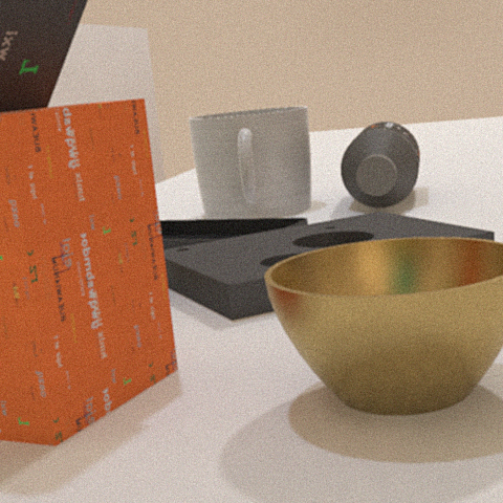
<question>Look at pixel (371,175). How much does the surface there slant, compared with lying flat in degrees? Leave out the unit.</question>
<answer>90</answer>
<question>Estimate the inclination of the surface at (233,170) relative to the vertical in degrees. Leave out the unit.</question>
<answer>3</answer>
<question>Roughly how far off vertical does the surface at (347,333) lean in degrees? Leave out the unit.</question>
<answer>16</answer>
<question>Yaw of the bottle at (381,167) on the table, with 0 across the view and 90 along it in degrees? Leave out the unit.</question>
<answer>79</answer>
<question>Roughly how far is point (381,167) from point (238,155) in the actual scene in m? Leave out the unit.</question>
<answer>0.116</answer>
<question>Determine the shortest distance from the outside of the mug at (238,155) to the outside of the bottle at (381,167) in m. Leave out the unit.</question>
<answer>0.027</answer>
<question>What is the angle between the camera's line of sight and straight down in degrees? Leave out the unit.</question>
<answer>79</answer>
